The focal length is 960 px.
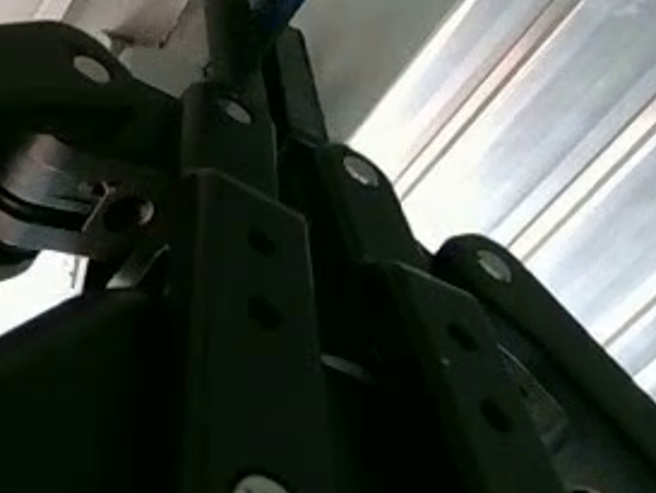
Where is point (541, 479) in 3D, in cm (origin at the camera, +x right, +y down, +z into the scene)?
(1.8, 2.0, 8.9)

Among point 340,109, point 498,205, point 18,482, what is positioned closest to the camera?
point 18,482

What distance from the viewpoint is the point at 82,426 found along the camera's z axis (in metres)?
0.07

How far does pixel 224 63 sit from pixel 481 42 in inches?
3.89

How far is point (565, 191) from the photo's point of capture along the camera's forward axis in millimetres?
250

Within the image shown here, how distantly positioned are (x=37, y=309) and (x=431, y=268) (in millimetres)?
159

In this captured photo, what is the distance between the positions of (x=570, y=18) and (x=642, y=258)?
0.250 feet

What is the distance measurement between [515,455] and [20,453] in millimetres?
43

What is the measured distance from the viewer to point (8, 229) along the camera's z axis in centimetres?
10.9

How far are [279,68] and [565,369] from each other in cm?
6.0

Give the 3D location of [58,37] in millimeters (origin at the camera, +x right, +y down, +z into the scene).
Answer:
(-33, -26, 114)

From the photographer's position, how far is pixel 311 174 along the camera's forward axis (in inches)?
5.03

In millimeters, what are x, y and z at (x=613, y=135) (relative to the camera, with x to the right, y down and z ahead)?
(68, -27, 241)

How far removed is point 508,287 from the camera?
4.93 inches

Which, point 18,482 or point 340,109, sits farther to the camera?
point 340,109

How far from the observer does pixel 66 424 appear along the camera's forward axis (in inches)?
2.92

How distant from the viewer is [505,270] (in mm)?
130

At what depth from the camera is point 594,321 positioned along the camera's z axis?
0.28 metres

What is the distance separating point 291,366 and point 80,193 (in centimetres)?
4.1

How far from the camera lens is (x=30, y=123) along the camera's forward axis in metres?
0.10

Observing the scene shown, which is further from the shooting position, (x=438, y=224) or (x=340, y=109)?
(x=438, y=224)

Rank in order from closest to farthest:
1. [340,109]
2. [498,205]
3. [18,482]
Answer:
1. [18,482]
2. [340,109]
3. [498,205]
